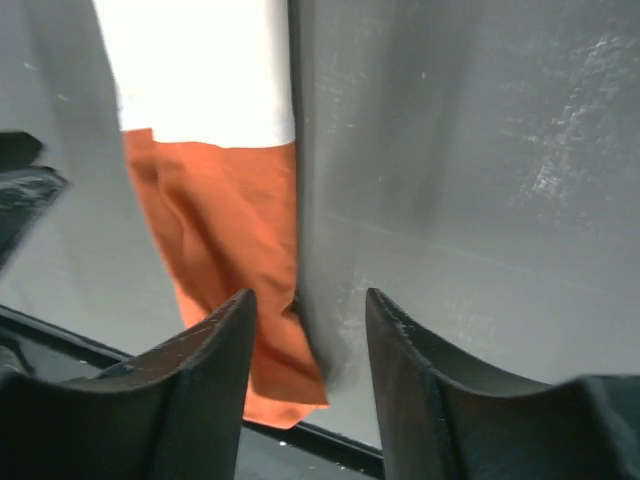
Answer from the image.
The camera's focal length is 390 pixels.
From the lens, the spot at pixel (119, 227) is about 248 mm away.
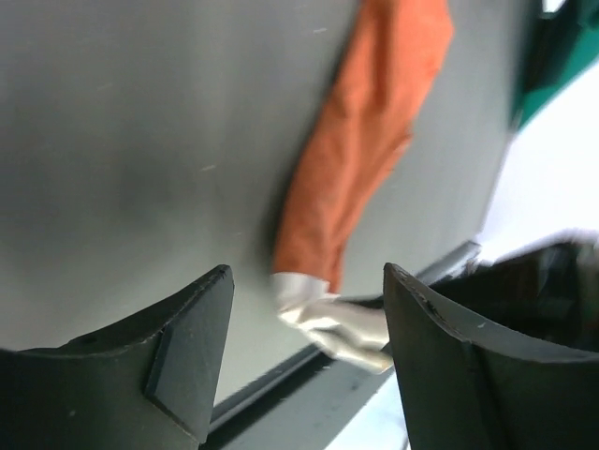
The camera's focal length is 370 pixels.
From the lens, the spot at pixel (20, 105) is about 99 mm away.
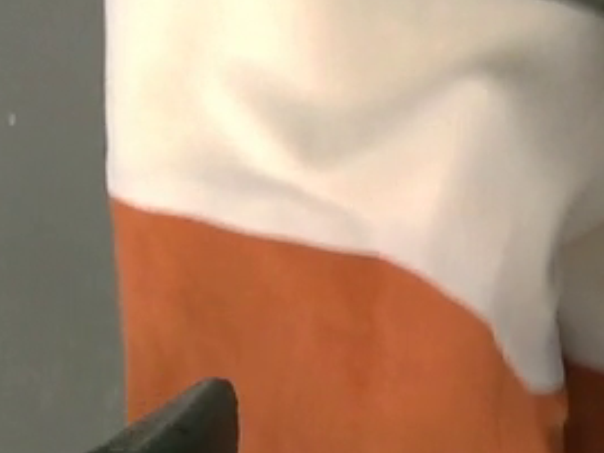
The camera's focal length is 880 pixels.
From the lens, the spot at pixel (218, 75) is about 217 mm away.
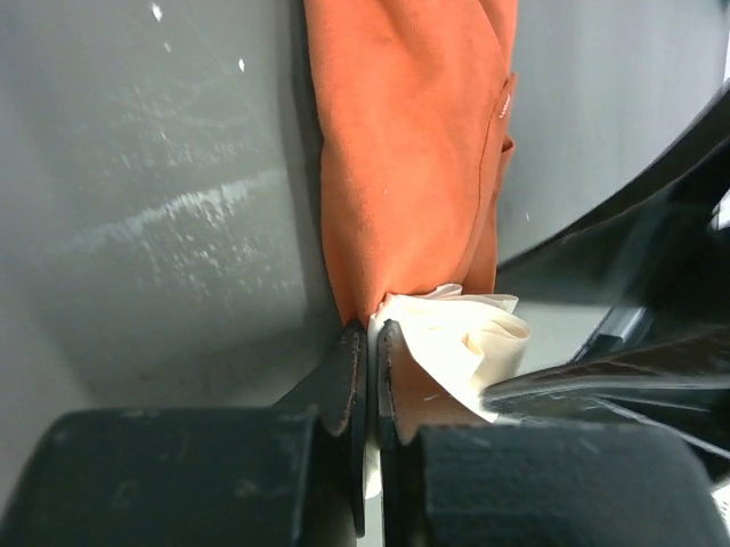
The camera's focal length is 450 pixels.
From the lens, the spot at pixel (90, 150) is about 92 mm away.
